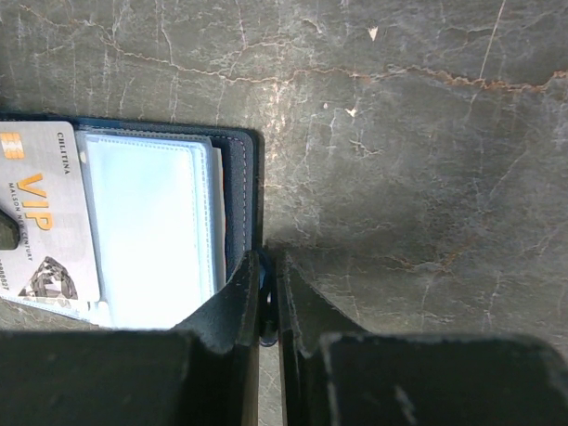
how far is the spot at 78,30 from the spot at 457,72 in real life
[A] 0.29 m
[B] 0.14 m
B
Tell me if the spot at 457,72 is beyond 0.05 m from the camera.
[A] No
[B] Yes
B
The spot at 535,143 — depth?
[A] 0.11 m
[B] 0.22 m
A
